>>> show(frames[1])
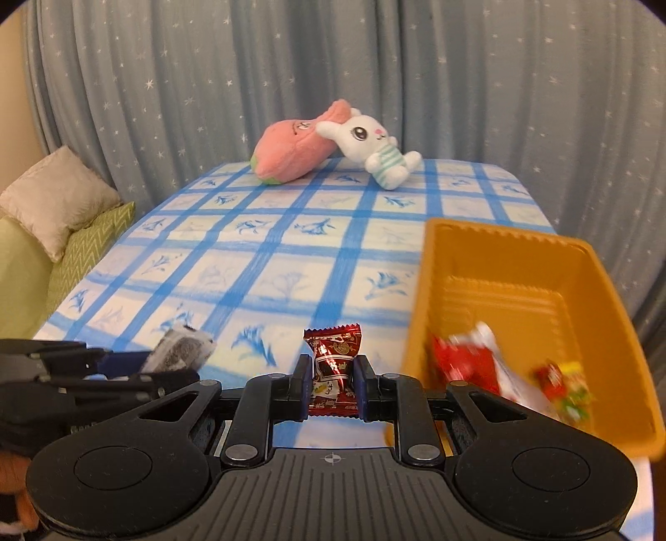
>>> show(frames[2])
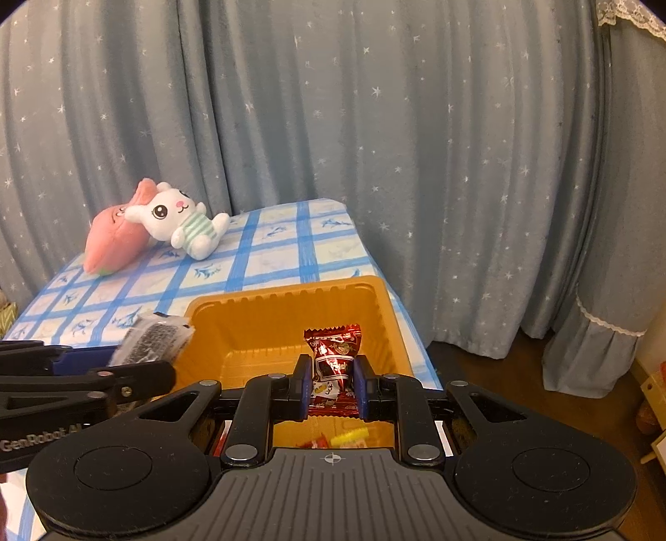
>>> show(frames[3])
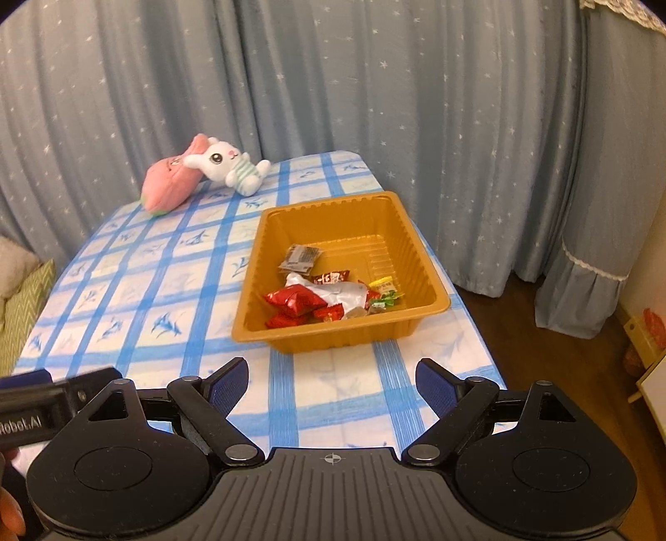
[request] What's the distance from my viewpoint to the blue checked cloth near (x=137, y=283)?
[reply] It's about 489 mm away.
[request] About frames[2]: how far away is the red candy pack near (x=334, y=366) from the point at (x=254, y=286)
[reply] About 330 mm.
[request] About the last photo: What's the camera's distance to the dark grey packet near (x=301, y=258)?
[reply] Maybe 415 mm.
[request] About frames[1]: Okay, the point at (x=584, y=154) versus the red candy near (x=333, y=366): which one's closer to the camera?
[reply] The red candy near (x=333, y=366), it seems.
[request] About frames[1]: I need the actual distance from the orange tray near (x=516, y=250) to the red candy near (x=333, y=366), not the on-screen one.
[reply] They're about 280 mm apart.
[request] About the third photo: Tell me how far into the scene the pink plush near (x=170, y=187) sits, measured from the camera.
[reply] Estimated at 634 mm.
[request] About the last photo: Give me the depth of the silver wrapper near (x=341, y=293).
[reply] 360 mm.
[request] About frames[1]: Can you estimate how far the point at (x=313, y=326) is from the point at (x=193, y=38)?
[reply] My estimate is 883 mm.
